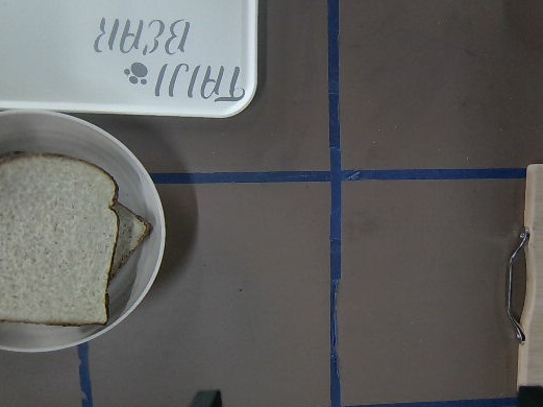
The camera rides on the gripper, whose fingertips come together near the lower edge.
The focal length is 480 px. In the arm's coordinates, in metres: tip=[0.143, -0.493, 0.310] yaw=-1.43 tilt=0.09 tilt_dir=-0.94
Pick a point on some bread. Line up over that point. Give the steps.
Bread: at (55, 218)
Spot straight below the gripper: (319, 261)
Error right in the image ≈ -0.223 m
Error up in the image ≈ 0.051 m
Image right, in the arm's axes = (cos(yaw), sin(yaw)) = (cos(-1.43), sin(-1.43)) = (0.140, -0.990)
Image up, in the arm's axes = (-sin(yaw), cos(yaw)) = (0.990, 0.140)
Move = error right × image right + error up × image up = -0.223 × (0.140, -0.990) + 0.051 × (0.990, 0.140) = (0.019, 0.228) m
Target = tip + move = (0.143, -0.493) + (0.019, 0.228) = (0.162, -0.265) m
Distance to move = √(0.019² + 0.228²) = 0.229 m
Lined up before the move (within 0.02 m)? 0.229 ≥ 0.02, so no
